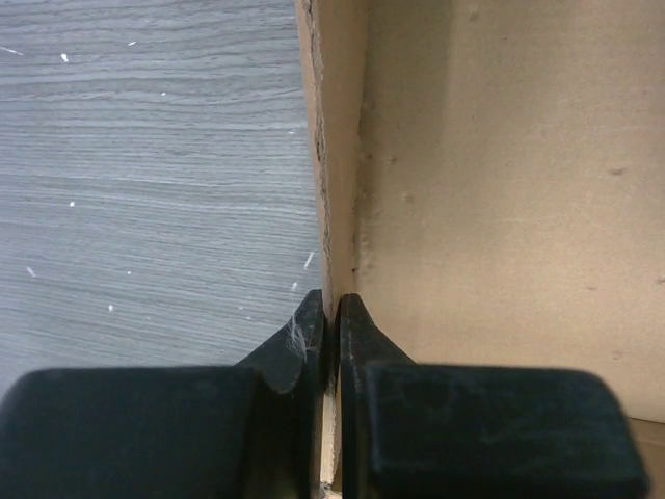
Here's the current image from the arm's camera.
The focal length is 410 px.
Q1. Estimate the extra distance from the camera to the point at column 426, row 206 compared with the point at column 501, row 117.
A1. 2.1 cm

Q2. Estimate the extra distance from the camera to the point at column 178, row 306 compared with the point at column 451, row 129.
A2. 8.0 cm

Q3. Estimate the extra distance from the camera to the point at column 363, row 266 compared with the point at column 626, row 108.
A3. 5.2 cm

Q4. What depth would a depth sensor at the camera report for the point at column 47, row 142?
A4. 19.8 cm

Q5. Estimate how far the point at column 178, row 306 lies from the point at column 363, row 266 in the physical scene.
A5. 11.1 cm

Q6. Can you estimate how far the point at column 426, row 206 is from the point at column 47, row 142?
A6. 18.5 cm

